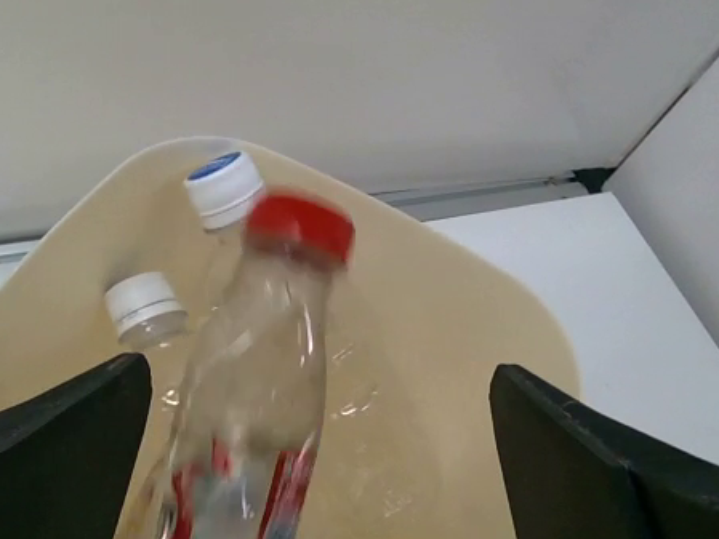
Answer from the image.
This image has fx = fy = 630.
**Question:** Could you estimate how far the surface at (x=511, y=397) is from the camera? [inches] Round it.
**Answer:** 5in

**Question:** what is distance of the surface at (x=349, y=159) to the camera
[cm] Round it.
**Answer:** 58cm

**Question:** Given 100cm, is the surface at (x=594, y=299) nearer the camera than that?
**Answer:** yep

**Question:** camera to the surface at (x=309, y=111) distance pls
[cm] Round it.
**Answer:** 51cm

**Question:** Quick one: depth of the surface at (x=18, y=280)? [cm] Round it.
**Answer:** 22cm

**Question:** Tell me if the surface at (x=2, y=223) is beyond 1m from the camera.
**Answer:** nope

